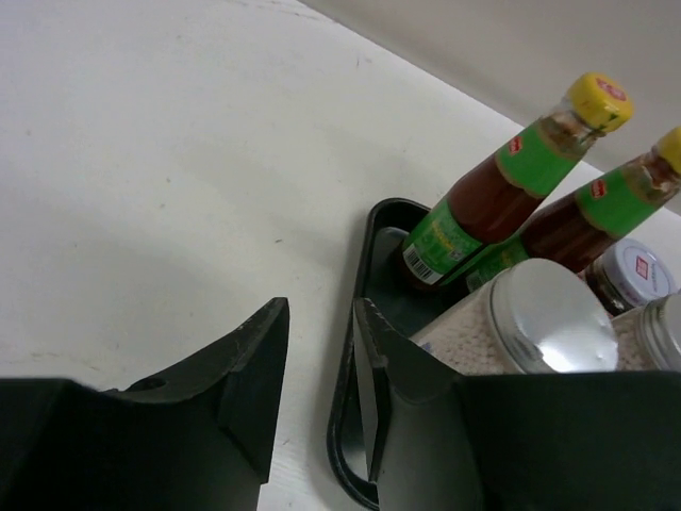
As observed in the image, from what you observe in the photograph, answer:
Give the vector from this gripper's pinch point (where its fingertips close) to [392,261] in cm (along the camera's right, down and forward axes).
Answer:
(5.5, -1.7, 20.4)

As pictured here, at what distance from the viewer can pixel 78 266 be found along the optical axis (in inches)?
10.15

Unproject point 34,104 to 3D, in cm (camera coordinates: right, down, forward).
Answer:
(-22.1, -11.6, 30.4)

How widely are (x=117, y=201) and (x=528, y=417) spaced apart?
12.26 inches

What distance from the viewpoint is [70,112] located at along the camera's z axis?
0.312 meters

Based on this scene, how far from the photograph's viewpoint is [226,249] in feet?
0.991

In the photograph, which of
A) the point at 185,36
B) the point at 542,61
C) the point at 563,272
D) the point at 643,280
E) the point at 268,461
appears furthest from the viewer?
the point at 542,61

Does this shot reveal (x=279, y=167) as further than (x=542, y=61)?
No

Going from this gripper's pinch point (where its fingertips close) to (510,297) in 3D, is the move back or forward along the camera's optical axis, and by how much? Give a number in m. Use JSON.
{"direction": "forward", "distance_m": 0.020}

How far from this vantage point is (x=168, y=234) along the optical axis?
291 mm

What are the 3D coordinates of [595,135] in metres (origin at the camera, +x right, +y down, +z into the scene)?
(0.138, -0.066, 0.216)

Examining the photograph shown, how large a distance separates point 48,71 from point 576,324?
1.313 feet

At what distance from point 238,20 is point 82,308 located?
35.5 centimetres

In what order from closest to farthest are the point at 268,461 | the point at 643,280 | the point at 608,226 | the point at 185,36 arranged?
the point at 268,461, the point at 608,226, the point at 643,280, the point at 185,36

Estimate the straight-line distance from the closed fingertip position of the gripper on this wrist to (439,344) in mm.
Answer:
84

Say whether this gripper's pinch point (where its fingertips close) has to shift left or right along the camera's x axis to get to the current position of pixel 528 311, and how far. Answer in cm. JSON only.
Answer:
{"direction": "right", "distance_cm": 8.4}

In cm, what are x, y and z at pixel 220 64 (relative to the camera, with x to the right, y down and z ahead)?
(-10.9, -19.1, 40.0)

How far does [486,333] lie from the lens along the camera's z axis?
0.177m

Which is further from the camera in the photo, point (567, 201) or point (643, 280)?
point (643, 280)

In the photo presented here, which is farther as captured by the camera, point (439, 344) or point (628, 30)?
point (628, 30)

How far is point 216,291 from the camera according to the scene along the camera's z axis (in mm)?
283

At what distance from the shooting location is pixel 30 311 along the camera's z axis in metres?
0.236

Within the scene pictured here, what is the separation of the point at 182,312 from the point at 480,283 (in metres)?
0.227

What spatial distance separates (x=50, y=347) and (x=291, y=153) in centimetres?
23.7

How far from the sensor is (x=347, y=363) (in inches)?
10.43

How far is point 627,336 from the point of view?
0.214 m

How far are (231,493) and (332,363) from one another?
0.210 metres
